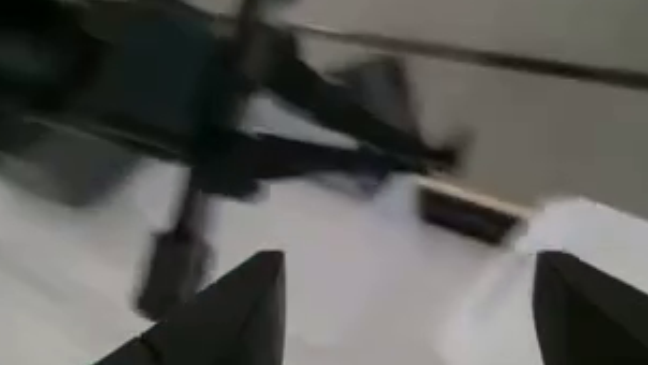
Q1. Based on this photo, what's the distance between point <129, 190> and point <277, 226>, in inches?
A1. 7.4 inches

Q2. Kindly provide the distance between point <501, 351> and point <187, 132>. I need it in inches.
A2. 9.0 inches

Q3. distance camera point <481, 121>
I need it in inches.
A3. 77.8 inches

Q4. Please determine how far apart point <524, 293> and point <481, 121> are. I need it in inches.
A4. 64.2 inches

Q5. Point <516, 112> farther than point <501, 351> by, in inches?
A5. 62.3 inches

